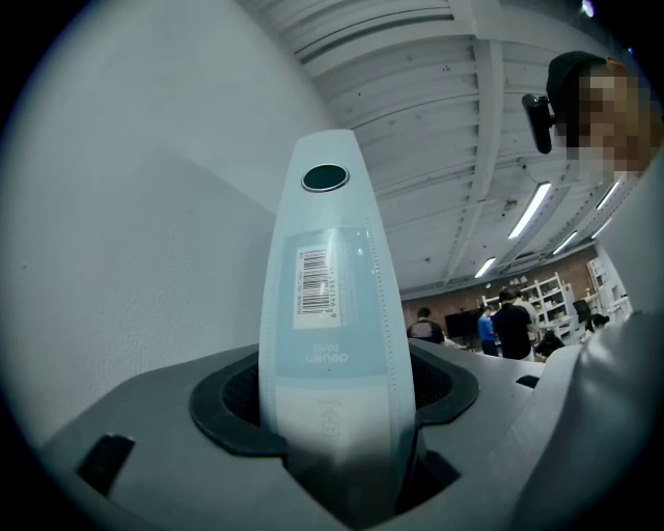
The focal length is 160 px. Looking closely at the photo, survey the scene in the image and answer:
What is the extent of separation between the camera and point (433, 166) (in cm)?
133.1

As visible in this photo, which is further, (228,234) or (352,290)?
(228,234)

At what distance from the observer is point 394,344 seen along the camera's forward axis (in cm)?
6.4

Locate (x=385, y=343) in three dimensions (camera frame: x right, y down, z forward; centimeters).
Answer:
(2.3, 3.6, 6.5)

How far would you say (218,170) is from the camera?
0.13 m

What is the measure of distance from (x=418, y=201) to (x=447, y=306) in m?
3.97

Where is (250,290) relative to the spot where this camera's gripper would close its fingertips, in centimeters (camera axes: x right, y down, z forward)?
(-9.1, -2.8, 3.3)

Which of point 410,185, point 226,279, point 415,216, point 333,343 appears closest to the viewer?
point 333,343

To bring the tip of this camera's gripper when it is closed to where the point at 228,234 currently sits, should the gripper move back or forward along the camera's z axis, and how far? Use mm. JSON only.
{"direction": "forward", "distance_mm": 23}

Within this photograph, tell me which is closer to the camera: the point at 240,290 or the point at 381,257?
the point at 381,257

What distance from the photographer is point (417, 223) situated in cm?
215.6

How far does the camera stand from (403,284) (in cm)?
458.3

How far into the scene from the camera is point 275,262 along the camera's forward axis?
0.09 meters

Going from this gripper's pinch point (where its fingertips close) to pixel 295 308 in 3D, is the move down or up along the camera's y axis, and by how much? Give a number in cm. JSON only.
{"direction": "up", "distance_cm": 3.1}

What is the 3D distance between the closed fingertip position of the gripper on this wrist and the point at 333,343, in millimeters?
47

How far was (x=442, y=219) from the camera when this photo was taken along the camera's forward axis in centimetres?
204.9

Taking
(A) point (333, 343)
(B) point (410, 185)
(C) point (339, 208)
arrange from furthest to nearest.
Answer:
(B) point (410, 185) → (C) point (339, 208) → (A) point (333, 343)

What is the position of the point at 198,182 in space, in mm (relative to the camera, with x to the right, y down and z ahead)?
(-127, -77, 108)

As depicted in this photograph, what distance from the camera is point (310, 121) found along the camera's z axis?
0.42 metres

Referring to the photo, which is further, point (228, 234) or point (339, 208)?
point (228, 234)

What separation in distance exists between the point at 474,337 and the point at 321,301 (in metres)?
5.41

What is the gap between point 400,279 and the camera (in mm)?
4152

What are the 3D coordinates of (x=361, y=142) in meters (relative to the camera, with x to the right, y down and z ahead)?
(0.237, -1.093, 1.179)

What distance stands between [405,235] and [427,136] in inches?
61.74

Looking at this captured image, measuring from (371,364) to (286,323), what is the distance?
4.5cm

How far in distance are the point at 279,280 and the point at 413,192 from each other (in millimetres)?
2052

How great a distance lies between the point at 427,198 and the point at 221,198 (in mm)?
2192
